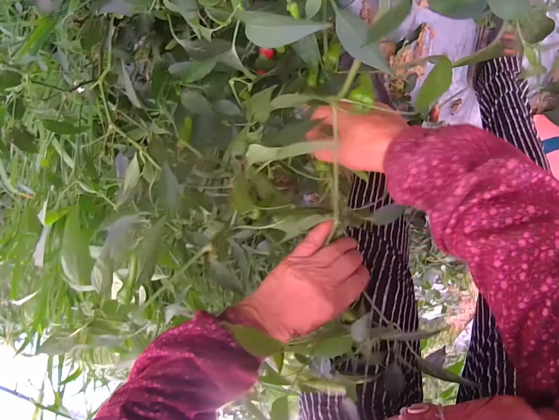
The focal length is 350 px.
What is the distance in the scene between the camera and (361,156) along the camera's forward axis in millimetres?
310

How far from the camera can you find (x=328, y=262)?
33.0 centimetres

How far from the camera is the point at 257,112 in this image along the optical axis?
14.64 inches

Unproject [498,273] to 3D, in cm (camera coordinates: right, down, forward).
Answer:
(14.7, 4.7, 20.3)

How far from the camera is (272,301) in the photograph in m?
0.334

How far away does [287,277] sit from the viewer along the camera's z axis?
329mm

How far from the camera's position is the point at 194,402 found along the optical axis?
278 millimetres

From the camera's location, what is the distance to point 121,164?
359mm

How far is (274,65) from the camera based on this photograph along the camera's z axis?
0.399 meters

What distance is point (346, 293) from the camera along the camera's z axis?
0.321m

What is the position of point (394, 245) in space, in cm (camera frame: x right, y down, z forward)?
(16.2, 5.2, 47.8)
